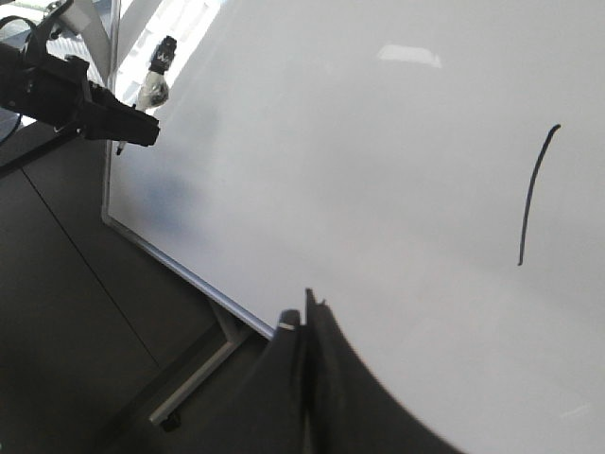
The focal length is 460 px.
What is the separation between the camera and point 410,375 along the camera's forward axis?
46.4 centimetres

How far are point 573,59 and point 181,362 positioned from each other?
1241 millimetres

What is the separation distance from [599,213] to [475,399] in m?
0.19

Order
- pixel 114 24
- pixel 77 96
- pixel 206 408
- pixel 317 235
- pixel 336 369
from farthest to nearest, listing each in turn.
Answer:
pixel 206 408 > pixel 114 24 > pixel 317 235 > pixel 77 96 > pixel 336 369

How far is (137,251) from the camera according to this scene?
106.0 centimetres

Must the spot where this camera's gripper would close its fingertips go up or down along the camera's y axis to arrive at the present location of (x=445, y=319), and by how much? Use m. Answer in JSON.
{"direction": "down", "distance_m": 0.063}

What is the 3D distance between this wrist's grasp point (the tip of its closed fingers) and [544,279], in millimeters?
314

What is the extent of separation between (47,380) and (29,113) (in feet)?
2.67

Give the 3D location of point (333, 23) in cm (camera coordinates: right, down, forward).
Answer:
(3.5, -19.7, 47.9)

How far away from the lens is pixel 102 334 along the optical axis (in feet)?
3.57

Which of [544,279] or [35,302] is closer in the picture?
[544,279]

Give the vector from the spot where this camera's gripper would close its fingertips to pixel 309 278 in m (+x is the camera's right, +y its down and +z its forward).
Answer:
(0.009, 0.040, 0.422)

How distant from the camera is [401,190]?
1.460ft

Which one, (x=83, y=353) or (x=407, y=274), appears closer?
(x=407, y=274)

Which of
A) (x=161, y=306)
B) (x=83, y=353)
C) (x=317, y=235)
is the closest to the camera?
(x=317, y=235)

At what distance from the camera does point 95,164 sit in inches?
35.43

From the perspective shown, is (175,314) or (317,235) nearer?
(317,235)

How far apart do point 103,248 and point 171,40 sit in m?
0.63

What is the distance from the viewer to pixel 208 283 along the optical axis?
26.27 inches

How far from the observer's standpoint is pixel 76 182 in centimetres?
88.8

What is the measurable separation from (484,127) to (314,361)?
0.35 metres

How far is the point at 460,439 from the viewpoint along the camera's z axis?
17.17 inches

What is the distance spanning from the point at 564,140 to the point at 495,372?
0.20 metres

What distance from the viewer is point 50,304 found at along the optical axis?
3.137 feet

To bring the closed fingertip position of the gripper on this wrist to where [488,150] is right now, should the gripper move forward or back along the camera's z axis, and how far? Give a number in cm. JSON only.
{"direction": "forward", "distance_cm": 26.9}

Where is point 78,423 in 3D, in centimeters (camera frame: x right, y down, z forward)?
(-53.9, 50.6, 114.8)

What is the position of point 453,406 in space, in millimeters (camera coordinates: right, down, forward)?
(143, 176, 436)
